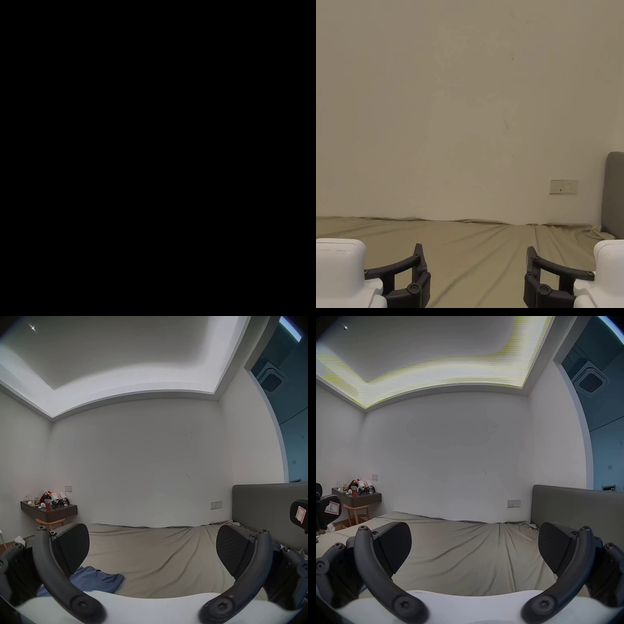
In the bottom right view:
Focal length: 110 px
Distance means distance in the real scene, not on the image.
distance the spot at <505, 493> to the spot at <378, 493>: 1.9 m
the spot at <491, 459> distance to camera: 1.4 m
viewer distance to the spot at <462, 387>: 1.4 m
